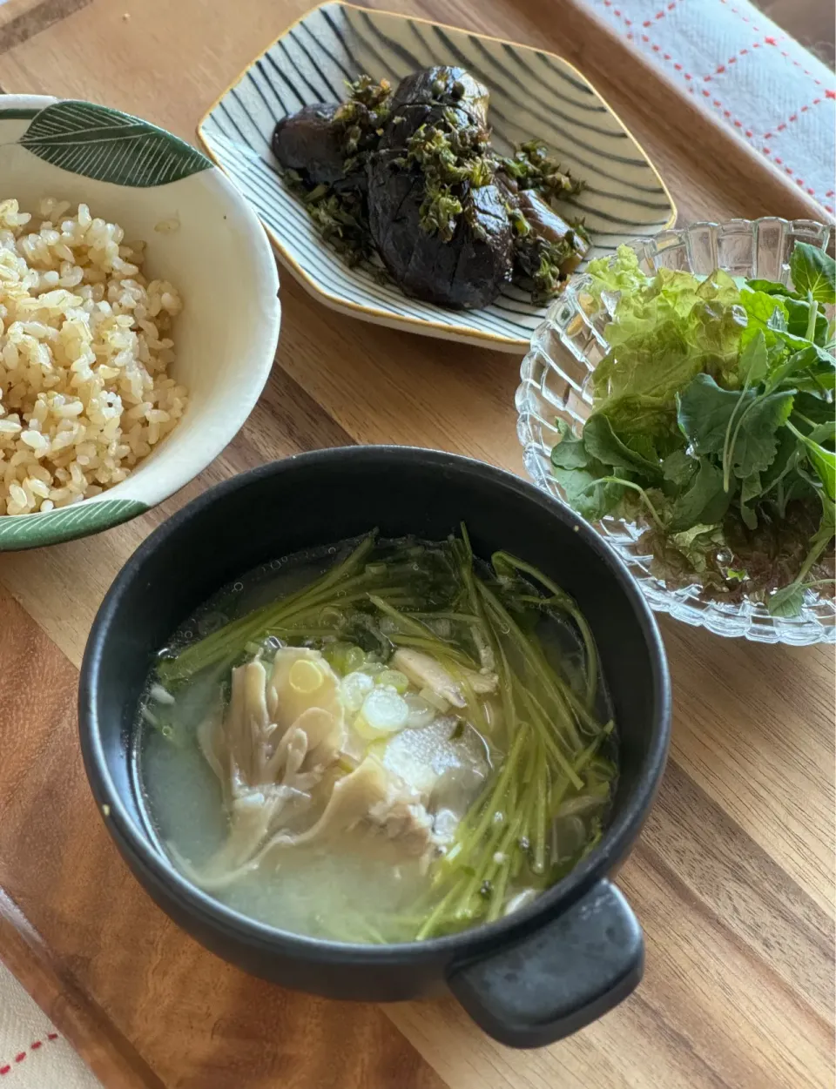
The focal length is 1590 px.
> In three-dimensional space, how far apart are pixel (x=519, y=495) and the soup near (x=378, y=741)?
72 mm.
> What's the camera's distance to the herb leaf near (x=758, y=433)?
434 mm.
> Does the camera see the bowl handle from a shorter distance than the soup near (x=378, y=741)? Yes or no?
Yes.
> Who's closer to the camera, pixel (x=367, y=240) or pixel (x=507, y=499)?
Pixel (x=507, y=499).
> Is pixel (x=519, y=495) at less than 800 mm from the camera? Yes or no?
Yes.
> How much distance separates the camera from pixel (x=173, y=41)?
582 mm.
